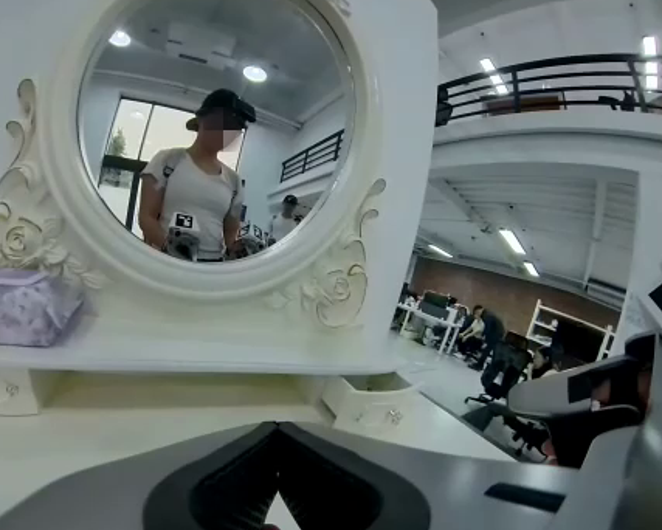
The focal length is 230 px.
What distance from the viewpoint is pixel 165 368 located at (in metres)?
0.19

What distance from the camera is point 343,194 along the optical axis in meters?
0.42

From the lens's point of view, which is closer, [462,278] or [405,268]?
[405,268]

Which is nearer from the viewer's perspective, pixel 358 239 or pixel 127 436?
pixel 127 436

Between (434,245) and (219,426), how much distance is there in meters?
5.95

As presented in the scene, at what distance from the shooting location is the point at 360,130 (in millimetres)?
432

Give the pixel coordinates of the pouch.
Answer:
[6, 306]

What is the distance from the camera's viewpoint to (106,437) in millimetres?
129

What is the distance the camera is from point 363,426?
0.947 feet

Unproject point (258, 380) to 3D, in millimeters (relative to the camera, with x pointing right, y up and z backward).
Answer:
(-121, -199, -358)

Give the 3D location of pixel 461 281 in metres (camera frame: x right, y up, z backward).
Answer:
(3.265, -0.318, -5.766)

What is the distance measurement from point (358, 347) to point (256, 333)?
0.20 meters

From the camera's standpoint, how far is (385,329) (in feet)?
2.04

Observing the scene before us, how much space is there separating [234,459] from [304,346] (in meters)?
0.31

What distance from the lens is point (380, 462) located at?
63 millimetres

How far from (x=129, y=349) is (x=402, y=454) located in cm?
26.9

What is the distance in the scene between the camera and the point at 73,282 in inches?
7.36
